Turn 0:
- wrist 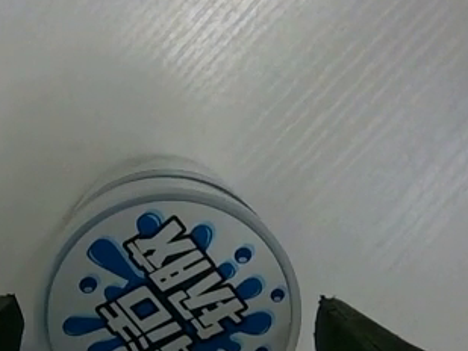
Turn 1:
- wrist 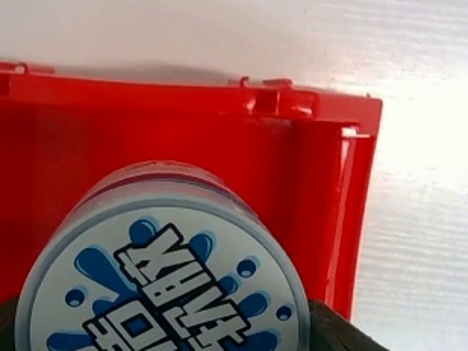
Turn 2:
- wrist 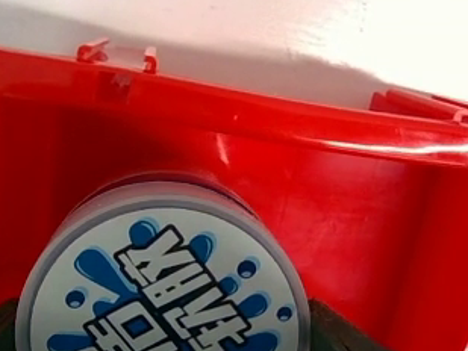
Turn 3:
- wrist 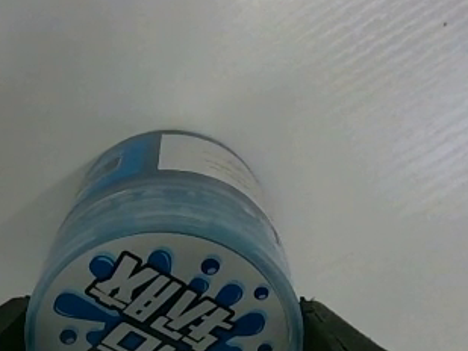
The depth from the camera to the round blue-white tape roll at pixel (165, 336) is 12.7cm.
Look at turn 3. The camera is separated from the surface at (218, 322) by 12.7cm.
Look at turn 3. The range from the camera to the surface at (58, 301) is 12.2cm.
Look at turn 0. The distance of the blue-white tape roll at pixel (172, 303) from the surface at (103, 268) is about 1.8cm.
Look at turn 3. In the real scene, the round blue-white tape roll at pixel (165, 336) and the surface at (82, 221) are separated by 3.2cm, point to point.
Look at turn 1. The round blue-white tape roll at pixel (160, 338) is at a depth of 12.2cm.
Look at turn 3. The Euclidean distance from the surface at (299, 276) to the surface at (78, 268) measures 10.3cm.
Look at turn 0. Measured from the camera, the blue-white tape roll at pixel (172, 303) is 13.7cm away.
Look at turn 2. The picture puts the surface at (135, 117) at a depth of 13.9cm.
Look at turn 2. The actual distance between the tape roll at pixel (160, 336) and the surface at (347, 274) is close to 12.4cm.
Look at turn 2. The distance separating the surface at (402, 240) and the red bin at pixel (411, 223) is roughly 0.7cm.
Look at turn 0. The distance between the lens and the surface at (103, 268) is 13.3cm.
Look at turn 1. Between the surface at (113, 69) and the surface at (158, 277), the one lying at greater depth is the surface at (113, 69).
